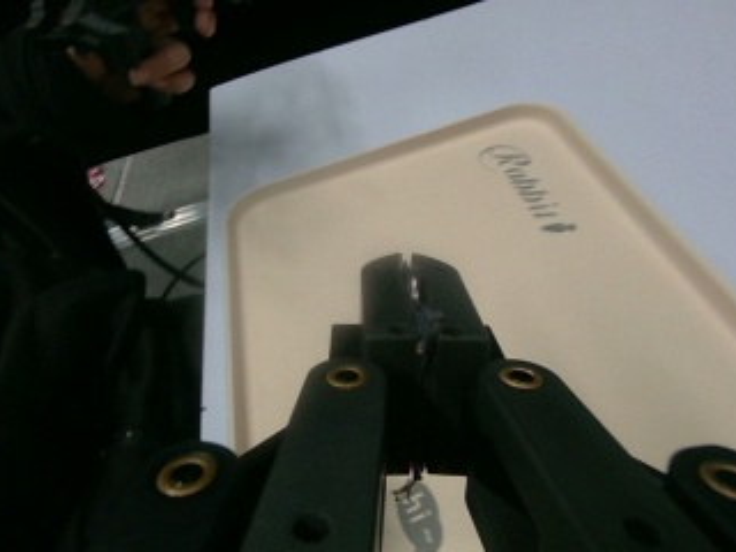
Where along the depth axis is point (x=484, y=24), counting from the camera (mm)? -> 512
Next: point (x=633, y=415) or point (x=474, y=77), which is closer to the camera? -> point (x=633, y=415)
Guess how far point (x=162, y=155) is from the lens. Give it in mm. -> 1700
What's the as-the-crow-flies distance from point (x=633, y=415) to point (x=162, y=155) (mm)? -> 1752
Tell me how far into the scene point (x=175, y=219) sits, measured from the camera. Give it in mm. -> 1461
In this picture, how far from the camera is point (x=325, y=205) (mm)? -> 381
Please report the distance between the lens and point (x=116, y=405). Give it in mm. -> 322
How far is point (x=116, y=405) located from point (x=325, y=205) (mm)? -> 200
